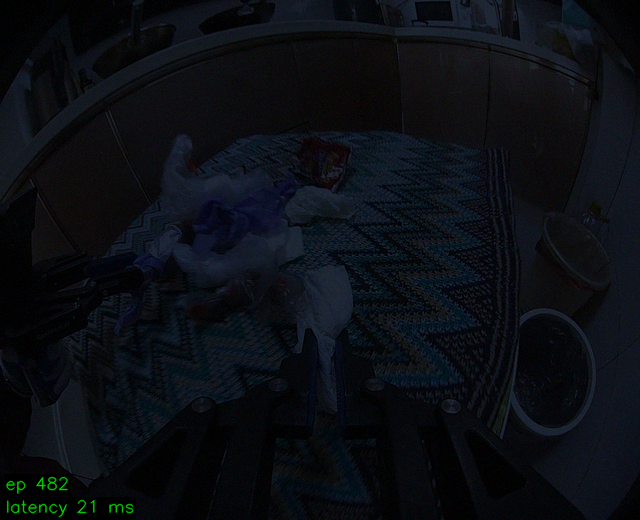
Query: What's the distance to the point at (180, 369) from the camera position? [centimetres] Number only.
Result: 16.7
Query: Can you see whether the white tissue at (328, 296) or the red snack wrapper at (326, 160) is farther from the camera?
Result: red snack wrapper
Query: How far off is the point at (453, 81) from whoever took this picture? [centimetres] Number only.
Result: 72.3
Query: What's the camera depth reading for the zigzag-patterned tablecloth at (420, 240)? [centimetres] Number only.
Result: 21.9
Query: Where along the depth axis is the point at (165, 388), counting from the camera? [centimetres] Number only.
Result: 15.6
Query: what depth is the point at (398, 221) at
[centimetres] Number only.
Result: 24.2
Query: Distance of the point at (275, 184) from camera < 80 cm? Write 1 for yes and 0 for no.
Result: 1
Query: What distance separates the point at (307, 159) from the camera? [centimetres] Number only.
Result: 29.8
